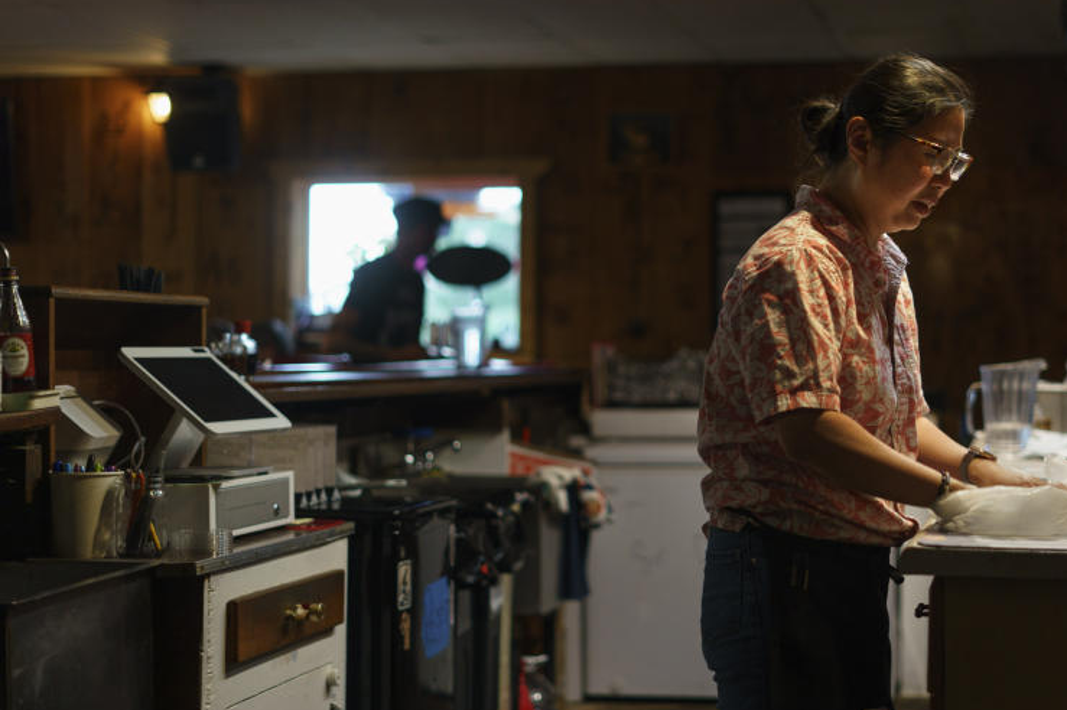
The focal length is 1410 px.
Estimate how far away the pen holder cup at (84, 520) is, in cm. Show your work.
Edge pixels: (88, 471), (88, 559)
Real span ≈ 14.2 cm
Span in pixels = 559 - 471 = 88 px
Distance = focal length × real span / span in pixels = 1410 × 14.2 / 88 = 227.5 cm
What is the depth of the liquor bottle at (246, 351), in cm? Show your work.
Edge pixels: (244, 319), (252, 375)
Real span ≈ 12.3 cm
Span in pixels = √((252 - 244)² + (375 - 319)²) = 57 px
Distance = focal length × real span / span in pixels = 1410 × 12.3 / 57 = 304.3 cm
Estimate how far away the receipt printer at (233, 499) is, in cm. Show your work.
Edge pixels: (157, 503), (295, 503)
Real span ≈ 23.4 cm
Span in pixels = 295 - 157 = 138 px
Distance = focal length × real span / span in pixels = 1410 × 23.4 / 138 = 239.1 cm
